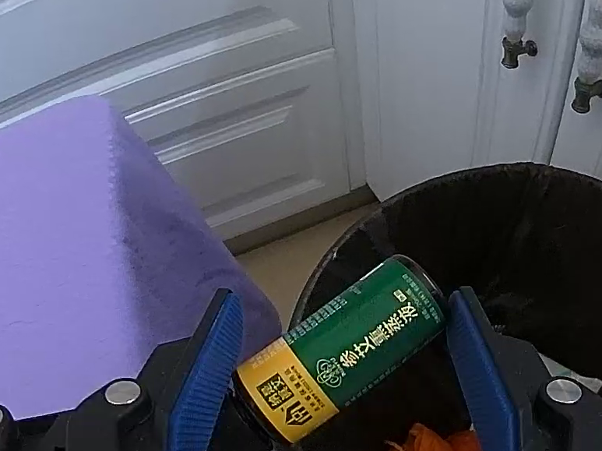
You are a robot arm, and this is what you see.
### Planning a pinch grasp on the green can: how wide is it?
0.022 metres

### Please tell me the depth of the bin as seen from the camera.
0.266 metres

